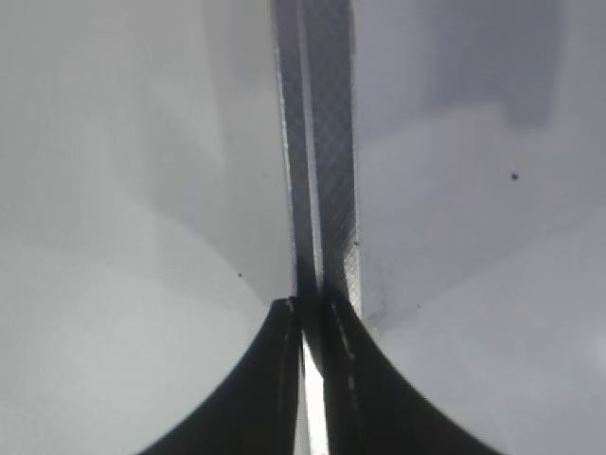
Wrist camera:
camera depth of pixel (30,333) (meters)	0.132
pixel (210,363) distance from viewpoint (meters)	0.138
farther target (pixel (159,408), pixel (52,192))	pixel (159,408)
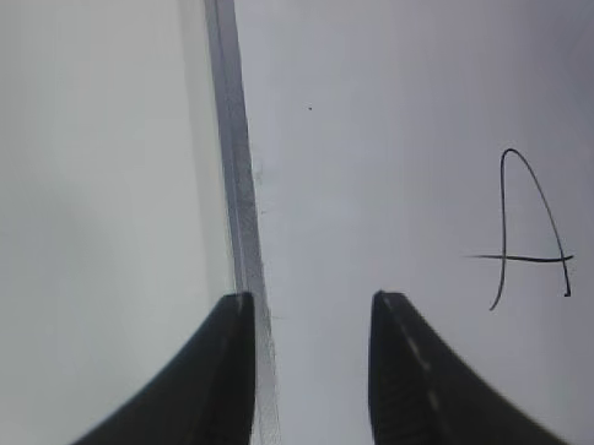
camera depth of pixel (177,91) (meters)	0.344
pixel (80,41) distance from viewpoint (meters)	0.336
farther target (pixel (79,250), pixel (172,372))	pixel (79,250)
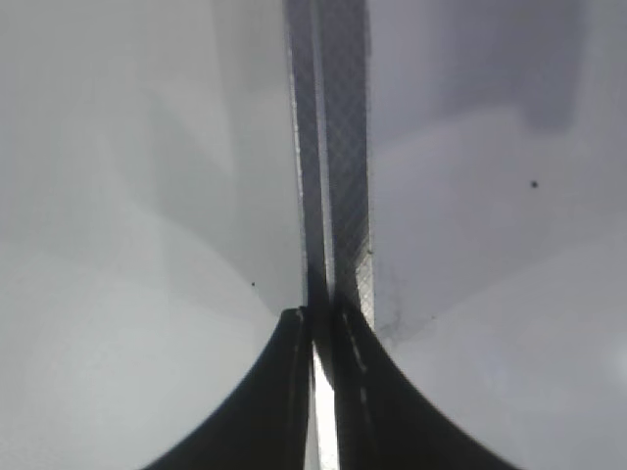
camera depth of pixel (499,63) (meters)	0.109
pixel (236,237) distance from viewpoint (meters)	0.123
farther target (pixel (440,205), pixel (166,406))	pixel (166,406)
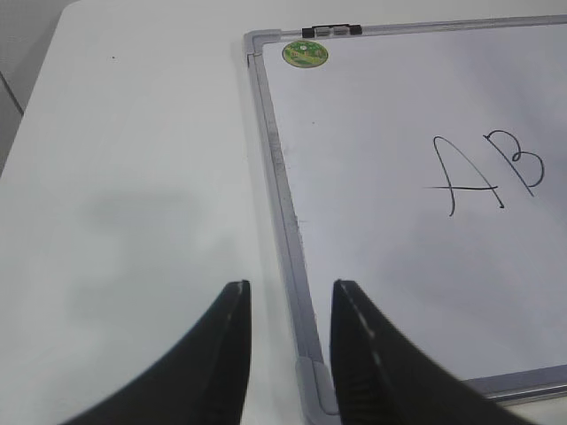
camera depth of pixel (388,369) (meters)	0.076
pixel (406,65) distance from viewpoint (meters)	0.490
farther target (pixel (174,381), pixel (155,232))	pixel (155,232)
